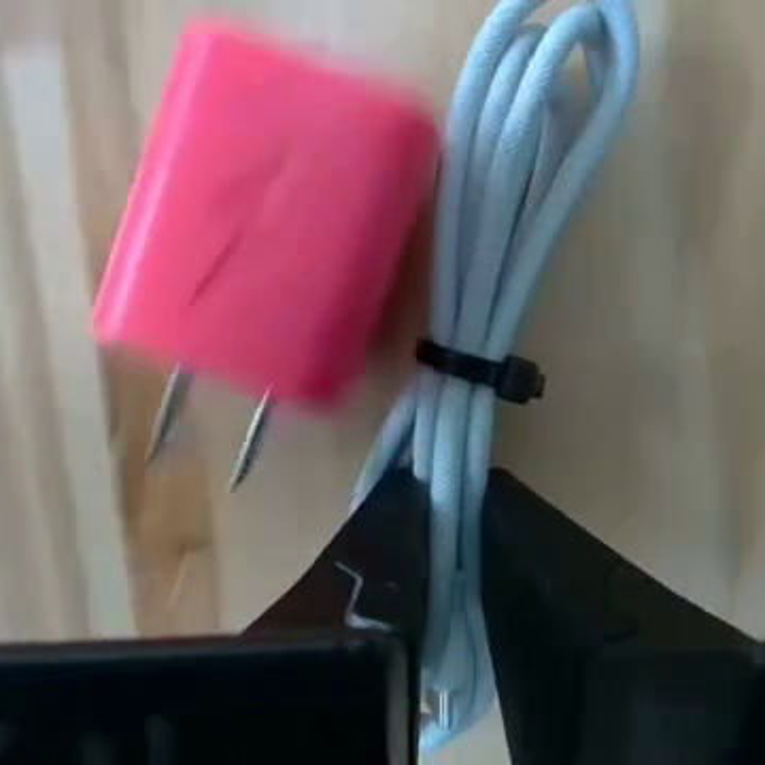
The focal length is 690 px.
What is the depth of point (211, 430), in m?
0.113
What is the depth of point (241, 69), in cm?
7.3
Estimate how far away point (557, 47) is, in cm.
8.6
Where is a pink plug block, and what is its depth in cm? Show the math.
Pixel: (287, 162)
Edge pixels: (219, 375), (322, 65)
Apparent size = √((322 - 219)² + (375 - 65)²) = 327 px
True size ≈ 3.6 cm
Distance = focal length · true size / apparent size = 690 · 3.6 / 327 = 7.6 cm
